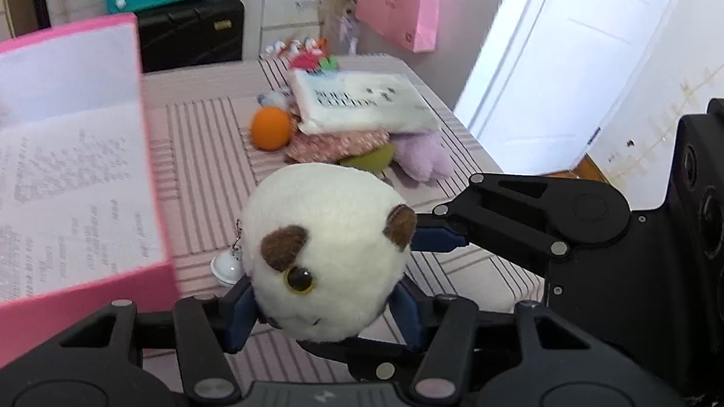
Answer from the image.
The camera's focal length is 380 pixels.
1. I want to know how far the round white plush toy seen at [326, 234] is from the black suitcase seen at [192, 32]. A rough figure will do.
About 93 centimetres.
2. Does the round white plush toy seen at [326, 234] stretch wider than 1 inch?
Yes.
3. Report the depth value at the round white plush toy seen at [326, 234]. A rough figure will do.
About 12 centimetres.
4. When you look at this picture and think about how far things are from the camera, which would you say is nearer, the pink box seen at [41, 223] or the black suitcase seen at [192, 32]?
The pink box.
